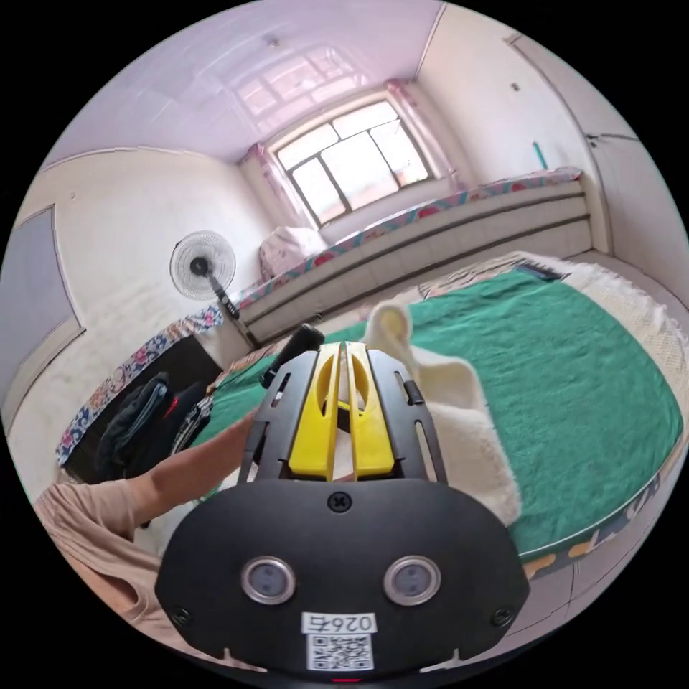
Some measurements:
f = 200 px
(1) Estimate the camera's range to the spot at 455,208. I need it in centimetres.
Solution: Its depth is about 112.2 centimetres.
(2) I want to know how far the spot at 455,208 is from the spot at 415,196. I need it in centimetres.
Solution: Around 233.6 centimetres, point to point.
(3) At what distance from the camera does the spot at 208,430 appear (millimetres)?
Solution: It's roughly 812 millimetres from the lens.
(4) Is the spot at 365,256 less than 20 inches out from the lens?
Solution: no
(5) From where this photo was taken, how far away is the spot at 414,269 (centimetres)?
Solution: Around 144.0 centimetres.
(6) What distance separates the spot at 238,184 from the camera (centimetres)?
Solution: The camera is 251.0 centimetres from the spot at 238,184.
